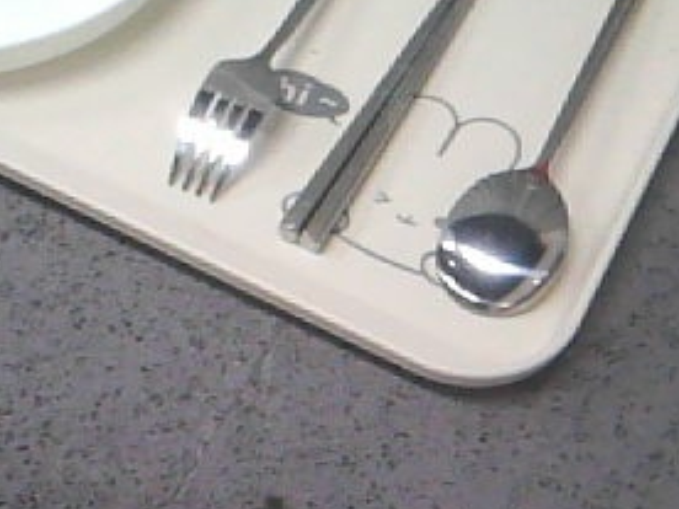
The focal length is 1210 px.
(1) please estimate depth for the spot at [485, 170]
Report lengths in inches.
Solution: I'd estimate 15.6 inches.
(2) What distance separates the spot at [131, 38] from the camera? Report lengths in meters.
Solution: Around 0.416 meters.
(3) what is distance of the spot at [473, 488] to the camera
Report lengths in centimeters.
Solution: Close to 32.8 centimeters.
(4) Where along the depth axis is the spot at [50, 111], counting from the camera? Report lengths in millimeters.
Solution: Looks like 392 millimeters.
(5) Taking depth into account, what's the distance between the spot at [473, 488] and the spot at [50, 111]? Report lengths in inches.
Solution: 7.2 inches
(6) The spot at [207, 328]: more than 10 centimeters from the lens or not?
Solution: yes
